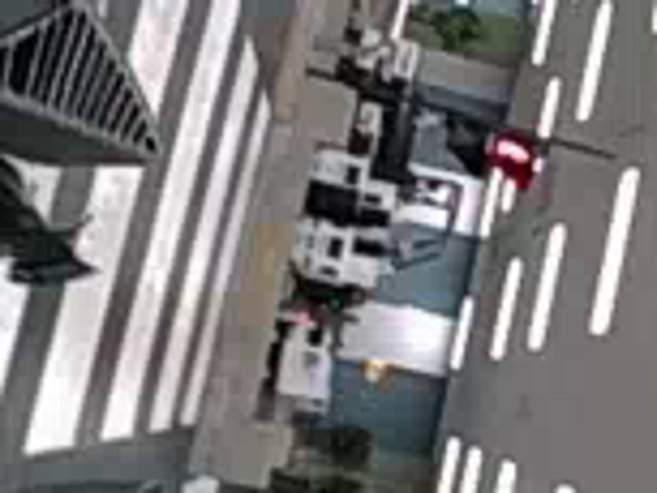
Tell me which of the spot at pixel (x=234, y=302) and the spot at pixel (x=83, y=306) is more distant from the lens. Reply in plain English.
The spot at pixel (x=234, y=302) is the farther one.
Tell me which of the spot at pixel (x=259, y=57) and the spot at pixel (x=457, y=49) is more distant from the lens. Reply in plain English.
The spot at pixel (x=457, y=49) is the farther one.
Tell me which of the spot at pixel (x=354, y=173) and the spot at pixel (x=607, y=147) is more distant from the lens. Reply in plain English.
The spot at pixel (x=354, y=173) is the farther one.
